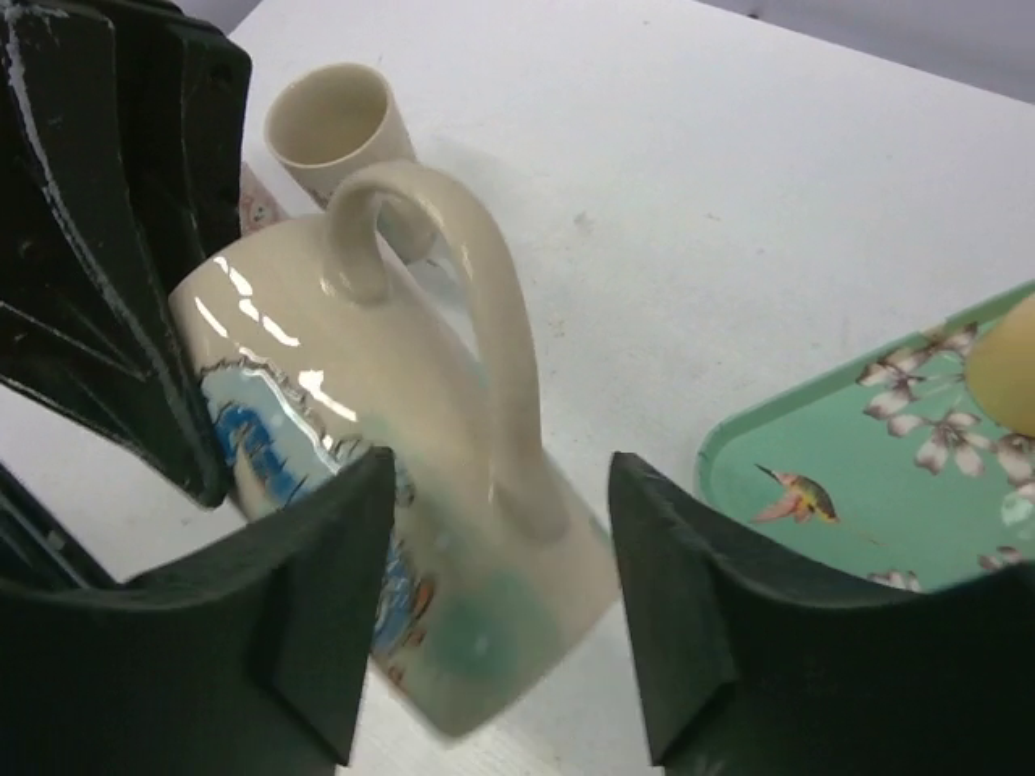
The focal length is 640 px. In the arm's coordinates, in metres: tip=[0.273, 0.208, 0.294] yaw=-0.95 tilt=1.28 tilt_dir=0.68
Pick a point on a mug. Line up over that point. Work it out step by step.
Mug: at (406, 487)
Spot straight below the gripper: (504, 469)
Offset right in the image ≈ -0.025 m
Offset up in the image ≈ -0.003 m
Image right, in the arm's axes = (cos(yaw), sin(yaw)) = (cos(-0.95), sin(-0.95)) = (0.582, -0.813)
Image up, in the arm's axes = (-sin(yaw), cos(yaw)) = (0.813, 0.582)
Move = offset right × image right + offset up × image up = -0.025 × (0.582, -0.813) + (-0.003) × (0.813, 0.582) = (-0.017, 0.019) m
New position = tip + move = (0.273, 0.208) + (-0.017, 0.019) = (0.256, 0.227) m
Distance to move = √((-0.017)² + 0.019²) = 0.025 m
Lined up before moving (within 0.02 m)? 0.025 ≥ 0.02, so no
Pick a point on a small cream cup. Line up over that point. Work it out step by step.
Small cream cup: at (332, 122)
Spot straight below the gripper: (504, 469)
Offset right in the image ≈ -0.173 m
Offset up in the image ≈ 0.329 m
Image right, in the arm's axes = (cos(yaw), sin(yaw)) = (cos(-0.95), sin(-0.95)) = (0.582, -0.813)
Image up, in the arm's axes = (-sin(yaw), cos(yaw)) = (0.813, 0.582)
Move = offset right × image right + offset up × image up = -0.173 × (0.582, -0.813) + 0.329 × (0.813, 0.582) = (0.167, 0.332) m
New position = tip + move = (0.273, 0.208) + (0.167, 0.332) = (0.440, 0.540) m
Distance to move = √(0.167² + 0.332²) = 0.372 m
Lined up before moving (within 0.02 m)? 0.372 ≥ 0.02, so no
